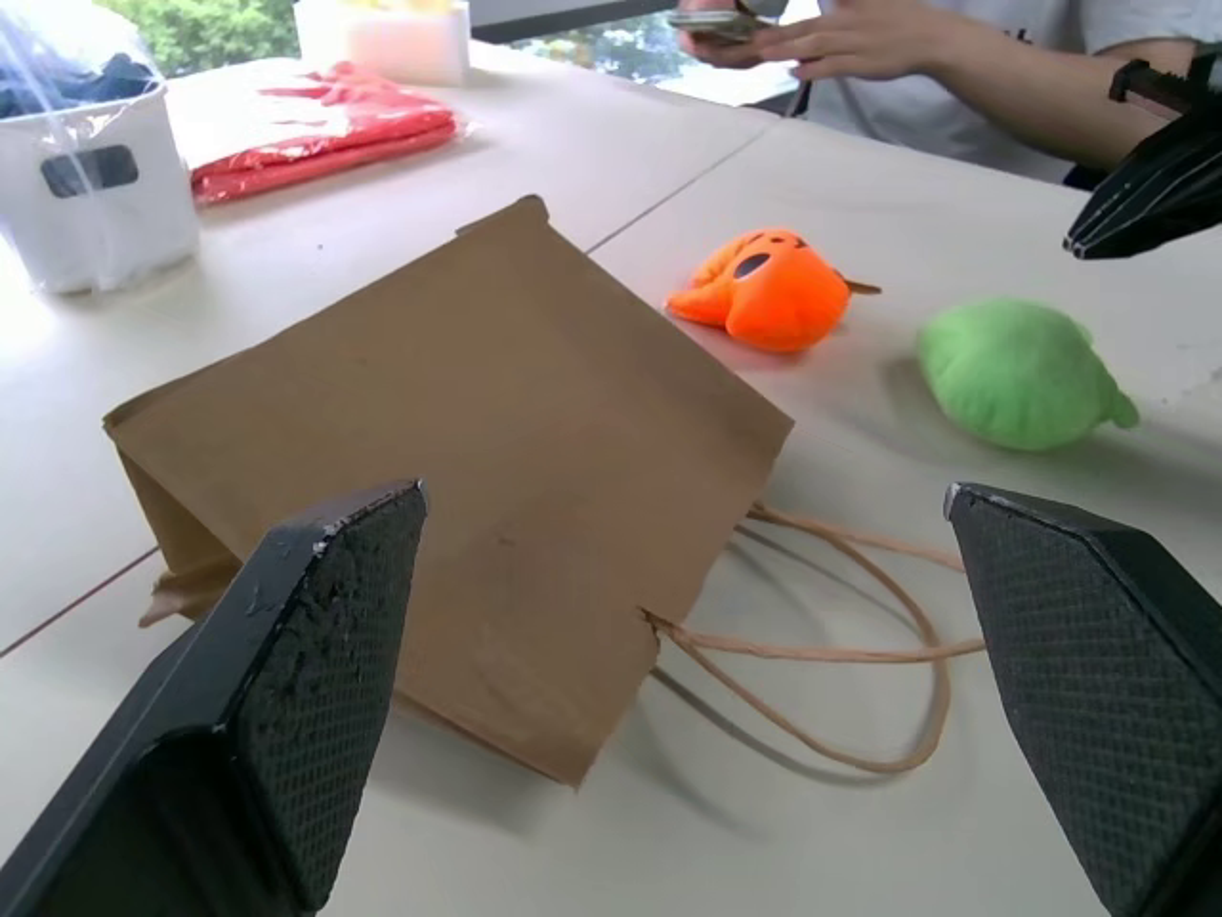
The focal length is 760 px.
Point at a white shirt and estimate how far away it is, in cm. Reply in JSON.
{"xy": [913, 113], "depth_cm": 79.8}
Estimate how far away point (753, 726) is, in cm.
23.2
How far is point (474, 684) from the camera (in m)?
0.20
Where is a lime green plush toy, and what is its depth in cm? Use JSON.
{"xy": [1012, 367], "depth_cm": 32.0}
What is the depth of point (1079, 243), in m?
0.23
